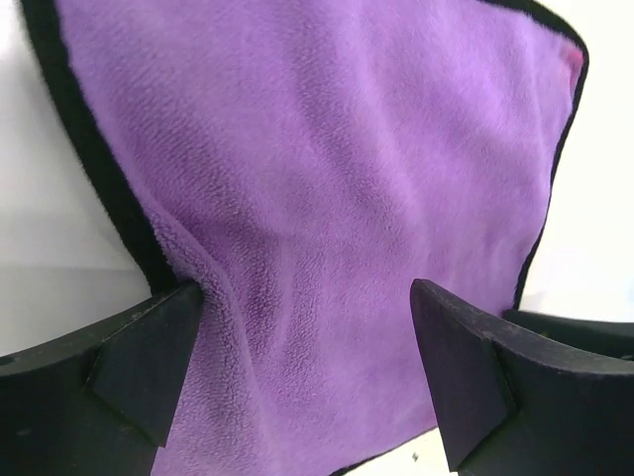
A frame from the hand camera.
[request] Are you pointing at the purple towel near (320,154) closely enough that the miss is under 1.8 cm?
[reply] No
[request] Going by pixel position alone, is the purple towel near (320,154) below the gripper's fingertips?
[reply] No
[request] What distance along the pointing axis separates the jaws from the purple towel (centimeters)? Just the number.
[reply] 4.4
